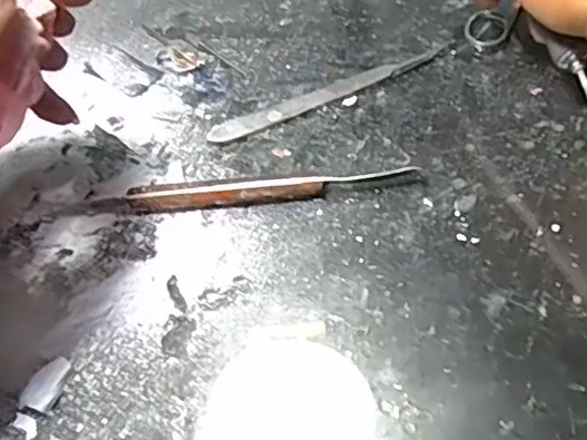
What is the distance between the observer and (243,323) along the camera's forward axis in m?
0.258

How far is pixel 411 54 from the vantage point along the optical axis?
0.338m

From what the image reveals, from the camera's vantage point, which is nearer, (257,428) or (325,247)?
(257,428)

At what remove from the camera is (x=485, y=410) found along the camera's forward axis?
0.223 m

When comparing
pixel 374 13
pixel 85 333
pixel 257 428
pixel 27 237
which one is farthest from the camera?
pixel 374 13

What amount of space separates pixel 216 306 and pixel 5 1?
0.133 metres

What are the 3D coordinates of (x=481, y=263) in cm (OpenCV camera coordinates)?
(7.9, 1.8, 25.7)

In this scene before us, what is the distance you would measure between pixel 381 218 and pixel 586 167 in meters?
0.099

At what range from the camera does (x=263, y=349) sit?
251mm

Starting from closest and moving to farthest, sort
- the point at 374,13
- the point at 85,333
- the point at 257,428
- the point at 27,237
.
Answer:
the point at 257,428
the point at 85,333
the point at 27,237
the point at 374,13

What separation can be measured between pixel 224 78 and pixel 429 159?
0.124 metres

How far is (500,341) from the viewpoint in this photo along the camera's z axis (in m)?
0.237

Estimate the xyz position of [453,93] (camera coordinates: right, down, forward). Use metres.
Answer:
(0.083, -0.066, 0.317)

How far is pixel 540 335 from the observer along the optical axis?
0.235 metres

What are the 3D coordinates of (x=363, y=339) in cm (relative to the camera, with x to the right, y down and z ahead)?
(2.8, 4.7, 24.8)

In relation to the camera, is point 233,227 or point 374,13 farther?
point 374,13

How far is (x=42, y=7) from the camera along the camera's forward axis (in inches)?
8.53

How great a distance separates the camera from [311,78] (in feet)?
1.108

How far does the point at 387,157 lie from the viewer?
298mm

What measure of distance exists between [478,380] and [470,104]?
0.145 meters

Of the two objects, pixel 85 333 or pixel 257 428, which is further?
pixel 85 333

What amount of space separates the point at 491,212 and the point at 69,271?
0.187m

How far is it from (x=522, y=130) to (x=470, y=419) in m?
0.146
